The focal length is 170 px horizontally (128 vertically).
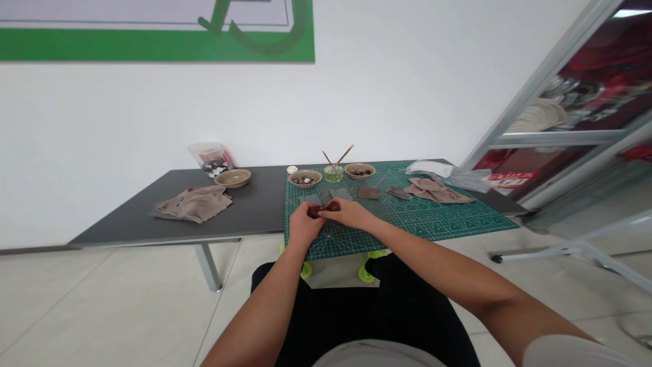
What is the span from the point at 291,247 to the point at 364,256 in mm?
859

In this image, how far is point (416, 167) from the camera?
0.643 meters

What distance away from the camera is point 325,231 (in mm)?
423

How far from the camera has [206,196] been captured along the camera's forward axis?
50.5 centimetres

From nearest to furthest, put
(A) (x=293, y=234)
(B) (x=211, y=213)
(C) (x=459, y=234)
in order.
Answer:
(A) (x=293, y=234) → (C) (x=459, y=234) → (B) (x=211, y=213)

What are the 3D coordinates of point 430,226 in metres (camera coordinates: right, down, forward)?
(0.271, 0.149, 0.431)

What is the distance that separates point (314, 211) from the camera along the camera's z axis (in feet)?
1.412

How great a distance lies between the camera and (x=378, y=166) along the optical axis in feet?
2.312

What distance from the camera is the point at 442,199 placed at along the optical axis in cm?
50.5

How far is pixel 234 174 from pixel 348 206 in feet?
1.441

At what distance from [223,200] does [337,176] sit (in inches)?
14.85

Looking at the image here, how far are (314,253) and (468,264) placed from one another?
287mm

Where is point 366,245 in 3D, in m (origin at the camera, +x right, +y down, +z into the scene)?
(0.096, 0.194, 0.398)

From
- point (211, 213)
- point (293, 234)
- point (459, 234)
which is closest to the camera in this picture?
point (293, 234)

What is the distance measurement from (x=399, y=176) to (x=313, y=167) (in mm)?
347

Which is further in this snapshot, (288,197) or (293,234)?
(288,197)

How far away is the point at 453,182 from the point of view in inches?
21.17

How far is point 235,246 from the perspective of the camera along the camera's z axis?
1.159 metres

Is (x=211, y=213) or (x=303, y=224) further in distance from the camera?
(x=211, y=213)

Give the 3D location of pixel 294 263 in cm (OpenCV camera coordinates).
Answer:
(-6.1, 20.8, 33.2)

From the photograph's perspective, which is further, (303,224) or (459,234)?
(459,234)

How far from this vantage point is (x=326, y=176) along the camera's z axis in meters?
0.611

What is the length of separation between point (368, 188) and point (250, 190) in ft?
1.383
